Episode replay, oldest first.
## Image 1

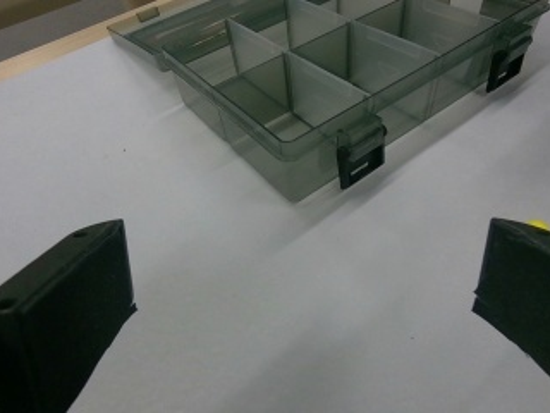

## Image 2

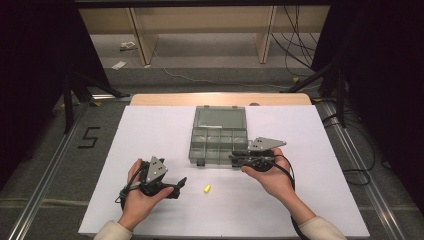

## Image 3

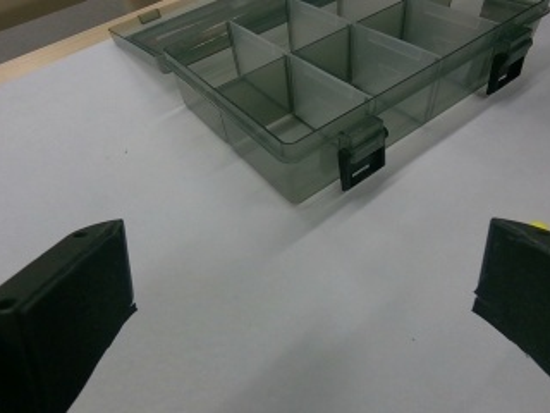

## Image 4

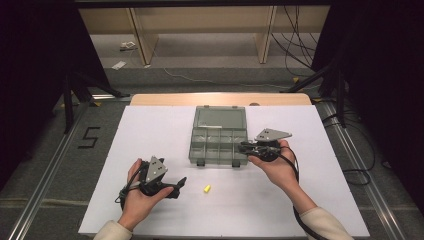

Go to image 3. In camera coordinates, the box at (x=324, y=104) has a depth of 204 millimetres.
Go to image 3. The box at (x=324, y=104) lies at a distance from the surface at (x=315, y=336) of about 122 millimetres.
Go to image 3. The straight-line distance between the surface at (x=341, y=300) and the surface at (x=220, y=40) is 187 millimetres.
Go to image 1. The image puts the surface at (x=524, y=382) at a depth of 127 millimetres.
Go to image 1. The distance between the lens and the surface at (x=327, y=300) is 155 millimetres.
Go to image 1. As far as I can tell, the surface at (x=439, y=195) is 184 millimetres from the camera.
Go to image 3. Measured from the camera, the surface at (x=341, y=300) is 155 millimetres away.
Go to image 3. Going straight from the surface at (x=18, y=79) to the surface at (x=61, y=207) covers 179 millimetres.
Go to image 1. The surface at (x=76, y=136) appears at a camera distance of 248 millimetres.
